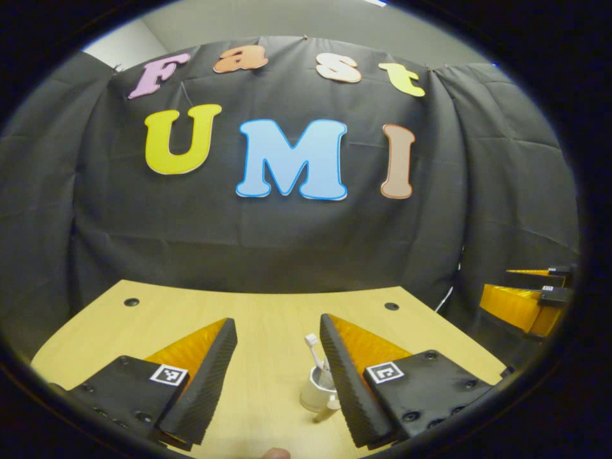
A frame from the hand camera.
Operator: How far does point (269, 215) lie from the point of view of this shot? Reply in plain English.
Robot: That's 60.0cm.
Operator: Distance of point (216, 201) from the lens? Reply in plain English.
Robot: Its depth is about 56.3cm.
Operator: Range to point (160, 296)? Reply in plain English.
Robot: Point (160, 296) sits about 50.8cm away.
Operator: Is the gap between the camera and point (405, 322) smaller than 100cm? Write 1 for yes and 0 for no.
Robot: 1
Operator: How far does the camera sit from point (246, 101)? Reply in plain English.
Robot: About 48.6cm.
Operator: Tell me the distance between point (269, 215) and point (160, 296). Reply in plain English.
Robot: Around 47.9cm.
Operator: How far is point (276, 310) from me, looking through this camera? Reply in plain English.
Robot: Roughly 55.1cm from the viewpoint.
